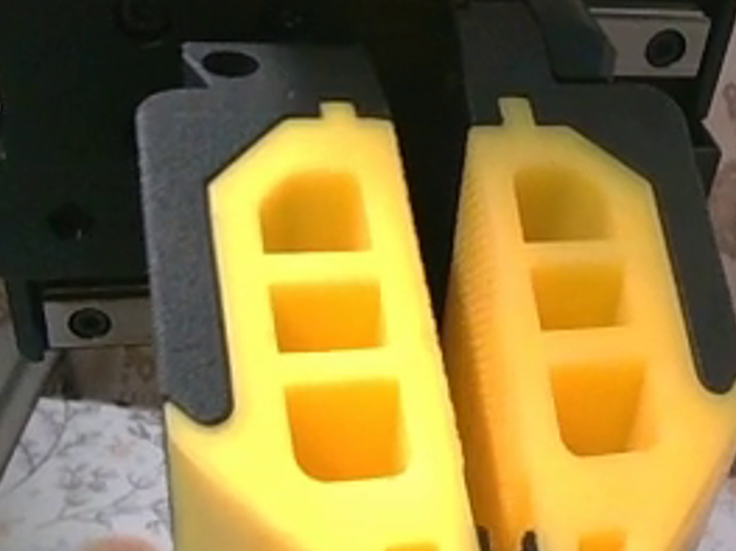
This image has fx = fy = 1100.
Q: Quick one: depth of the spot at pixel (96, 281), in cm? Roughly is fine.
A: Around 16cm
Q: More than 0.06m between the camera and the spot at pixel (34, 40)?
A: Yes
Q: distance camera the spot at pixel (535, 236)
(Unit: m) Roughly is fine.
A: Around 0.12m
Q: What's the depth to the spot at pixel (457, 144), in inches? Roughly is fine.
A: Around 5in
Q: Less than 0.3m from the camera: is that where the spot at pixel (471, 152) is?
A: Yes
